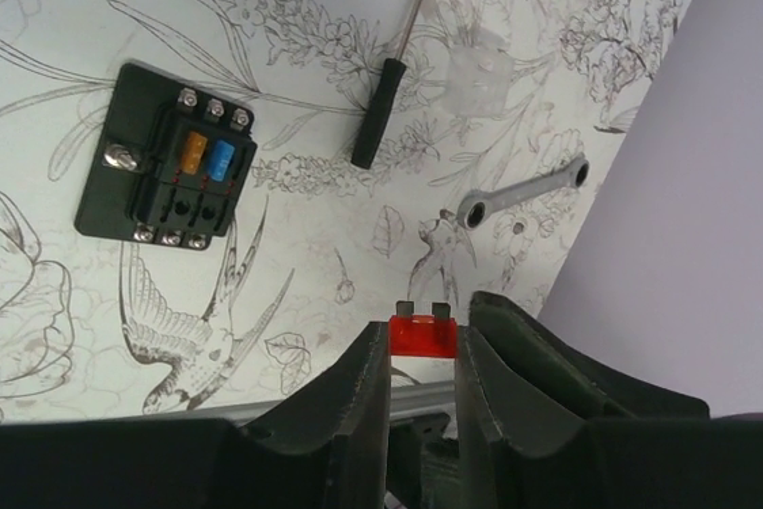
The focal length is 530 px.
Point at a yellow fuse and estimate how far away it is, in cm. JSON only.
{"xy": [194, 145], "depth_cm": 25.6}
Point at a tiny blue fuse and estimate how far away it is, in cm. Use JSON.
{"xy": [221, 154], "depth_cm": 26.6}
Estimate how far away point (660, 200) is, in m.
0.689
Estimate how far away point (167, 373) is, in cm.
33.3
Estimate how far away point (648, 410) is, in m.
0.211
